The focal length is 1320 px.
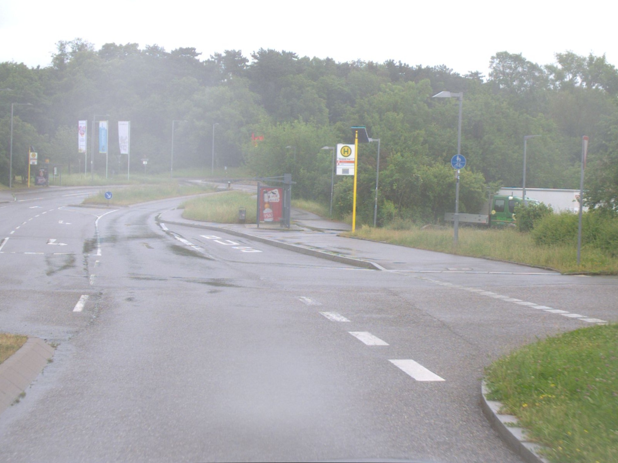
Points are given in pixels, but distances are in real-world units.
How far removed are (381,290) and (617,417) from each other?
1503 centimetres

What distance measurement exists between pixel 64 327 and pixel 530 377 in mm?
7892

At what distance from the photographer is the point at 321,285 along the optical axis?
80.7ft

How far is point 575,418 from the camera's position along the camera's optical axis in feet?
27.0

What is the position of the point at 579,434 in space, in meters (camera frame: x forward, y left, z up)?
(7.82, -1.59, -1.19)

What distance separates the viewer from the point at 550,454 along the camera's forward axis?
25.1 feet

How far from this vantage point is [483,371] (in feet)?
40.1

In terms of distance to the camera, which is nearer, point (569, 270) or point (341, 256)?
point (569, 270)

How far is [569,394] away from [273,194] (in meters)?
59.8

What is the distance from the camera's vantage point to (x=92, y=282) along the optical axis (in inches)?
979

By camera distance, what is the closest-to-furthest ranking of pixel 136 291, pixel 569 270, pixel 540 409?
pixel 540 409, pixel 136 291, pixel 569 270

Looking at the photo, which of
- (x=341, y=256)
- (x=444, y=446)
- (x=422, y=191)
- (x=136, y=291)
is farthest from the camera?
(x=422, y=191)

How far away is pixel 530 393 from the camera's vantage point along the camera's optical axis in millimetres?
9538

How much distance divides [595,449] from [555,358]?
147 inches

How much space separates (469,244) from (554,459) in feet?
97.9

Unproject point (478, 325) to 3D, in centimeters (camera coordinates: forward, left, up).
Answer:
(1703, -218, -120)

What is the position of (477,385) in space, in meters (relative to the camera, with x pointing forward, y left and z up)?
(11.28, -1.43, -1.30)

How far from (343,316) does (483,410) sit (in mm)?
8357

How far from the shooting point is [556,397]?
925 centimetres

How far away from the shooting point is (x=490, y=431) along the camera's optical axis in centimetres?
890

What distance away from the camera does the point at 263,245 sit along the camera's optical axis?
44380 millimetres

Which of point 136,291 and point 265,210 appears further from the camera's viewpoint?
point 265,210

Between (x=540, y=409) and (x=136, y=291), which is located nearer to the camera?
(x=540, y=409)
